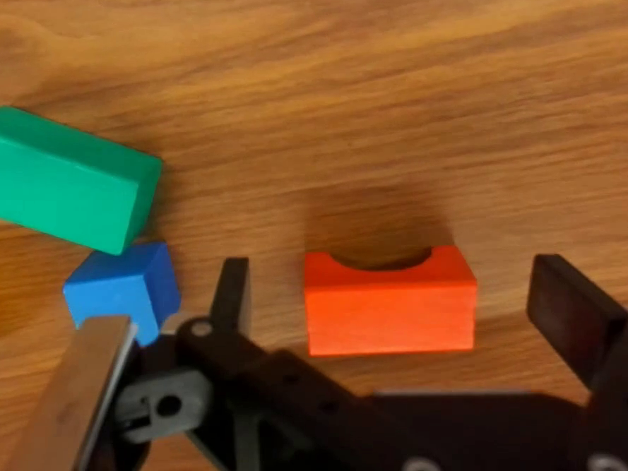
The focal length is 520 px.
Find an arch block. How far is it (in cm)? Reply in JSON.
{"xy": [390, 316], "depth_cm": 18.5}
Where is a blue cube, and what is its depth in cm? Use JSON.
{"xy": [126, 284], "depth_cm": 18.3}
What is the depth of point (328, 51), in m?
0.180
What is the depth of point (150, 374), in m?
0.107
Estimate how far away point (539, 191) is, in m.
0.197
